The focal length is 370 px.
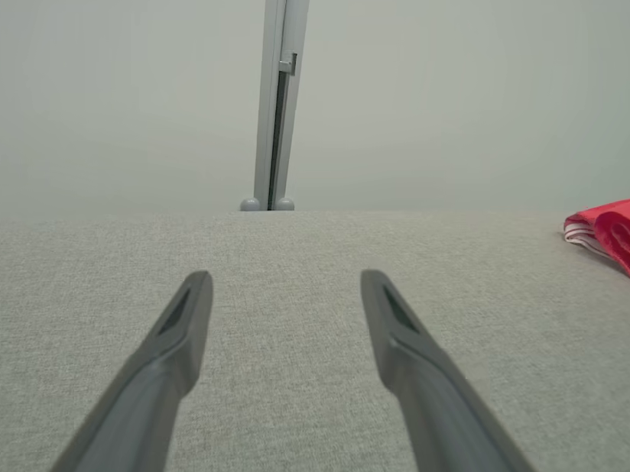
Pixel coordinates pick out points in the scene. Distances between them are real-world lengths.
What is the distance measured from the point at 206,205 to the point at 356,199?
316mm

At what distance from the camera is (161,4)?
55.3cm

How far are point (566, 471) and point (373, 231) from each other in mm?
246

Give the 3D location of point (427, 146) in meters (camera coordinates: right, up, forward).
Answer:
(0.232, 0.185, 0.798)

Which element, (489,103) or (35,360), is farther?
(489,103)

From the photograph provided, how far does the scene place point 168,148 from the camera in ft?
2.140

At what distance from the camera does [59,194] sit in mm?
629

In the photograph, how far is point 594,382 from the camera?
0.751 feet

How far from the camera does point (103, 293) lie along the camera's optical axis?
240mm

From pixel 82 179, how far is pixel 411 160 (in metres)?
0.632

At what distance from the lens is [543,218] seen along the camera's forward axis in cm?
51.2

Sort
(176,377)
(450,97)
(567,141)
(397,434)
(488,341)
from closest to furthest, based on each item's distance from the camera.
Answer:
(176,377), (397,434), (488,341), (450,97), (567,141)

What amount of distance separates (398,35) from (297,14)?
185 millimetres

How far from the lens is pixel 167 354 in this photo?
0.073 m

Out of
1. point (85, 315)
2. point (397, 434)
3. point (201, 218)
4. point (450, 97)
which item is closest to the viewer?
point (397, 434)

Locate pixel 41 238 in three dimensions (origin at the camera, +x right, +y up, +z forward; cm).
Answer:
(-22.8, -0.2, 29.9)

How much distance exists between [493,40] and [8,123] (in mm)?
848

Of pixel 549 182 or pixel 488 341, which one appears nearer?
pixel 488 341

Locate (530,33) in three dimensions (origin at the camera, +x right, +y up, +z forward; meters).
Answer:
(0.411, 0.385, 0.739)

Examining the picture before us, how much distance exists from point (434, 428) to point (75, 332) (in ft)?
0.708

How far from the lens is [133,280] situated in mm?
256

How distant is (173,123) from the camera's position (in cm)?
63.6

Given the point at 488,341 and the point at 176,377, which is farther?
the point at 488,341
